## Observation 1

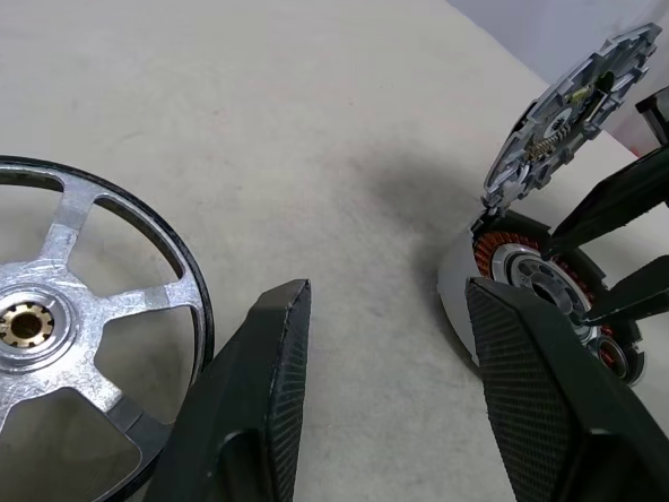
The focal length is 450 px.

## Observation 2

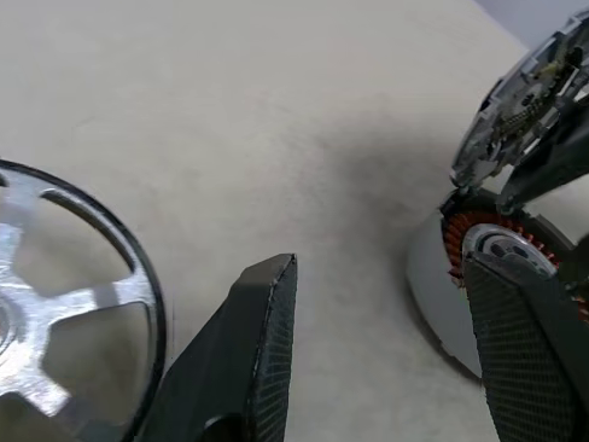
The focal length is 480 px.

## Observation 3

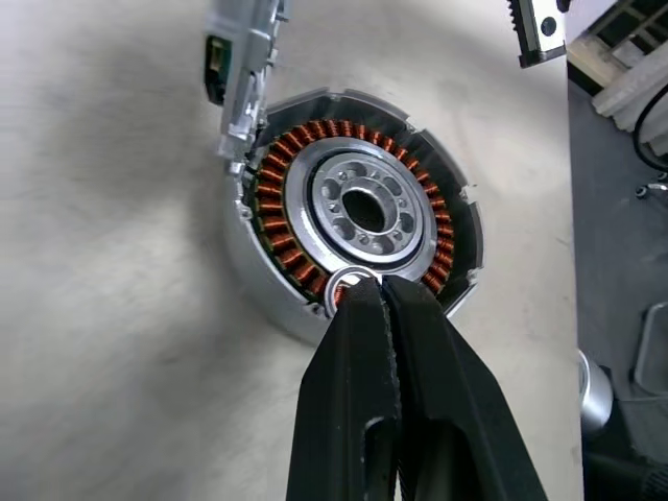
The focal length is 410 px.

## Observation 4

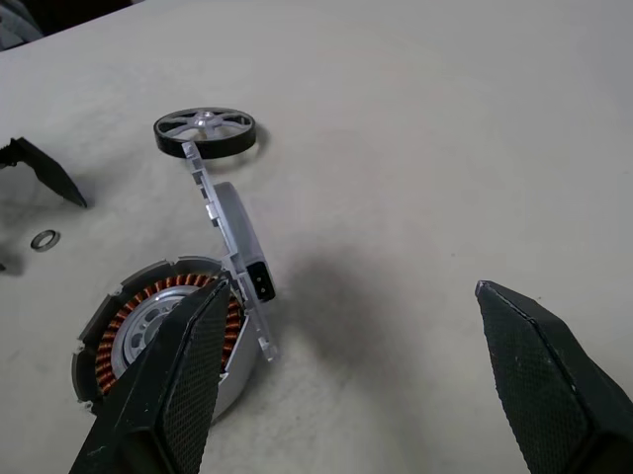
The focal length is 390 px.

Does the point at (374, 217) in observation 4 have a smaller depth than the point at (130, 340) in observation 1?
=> no
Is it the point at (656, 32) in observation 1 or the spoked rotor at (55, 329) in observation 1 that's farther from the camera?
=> point at (656, 32) in observation 1
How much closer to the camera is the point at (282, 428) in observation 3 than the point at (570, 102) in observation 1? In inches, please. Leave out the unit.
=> 2.0
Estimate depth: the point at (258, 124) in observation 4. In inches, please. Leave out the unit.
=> 13.2
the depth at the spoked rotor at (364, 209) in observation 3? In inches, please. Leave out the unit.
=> 6.0
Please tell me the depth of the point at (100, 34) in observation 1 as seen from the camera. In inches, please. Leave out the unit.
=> 8.5
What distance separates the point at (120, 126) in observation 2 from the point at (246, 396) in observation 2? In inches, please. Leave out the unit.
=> 6.3
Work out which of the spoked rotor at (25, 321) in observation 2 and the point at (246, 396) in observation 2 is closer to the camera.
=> point at (246, 396) in observation 2
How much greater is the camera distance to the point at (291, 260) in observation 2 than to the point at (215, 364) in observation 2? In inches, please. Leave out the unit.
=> 1.6
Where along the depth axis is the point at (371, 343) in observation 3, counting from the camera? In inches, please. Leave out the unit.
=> 2.7
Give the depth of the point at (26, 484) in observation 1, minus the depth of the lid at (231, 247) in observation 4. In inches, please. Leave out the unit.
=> -2.1
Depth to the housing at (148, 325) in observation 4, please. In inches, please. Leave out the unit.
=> 6.2
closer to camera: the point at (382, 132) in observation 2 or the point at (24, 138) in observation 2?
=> point at (24, 138) in observation 2
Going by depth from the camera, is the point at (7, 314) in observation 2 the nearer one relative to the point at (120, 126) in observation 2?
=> yes
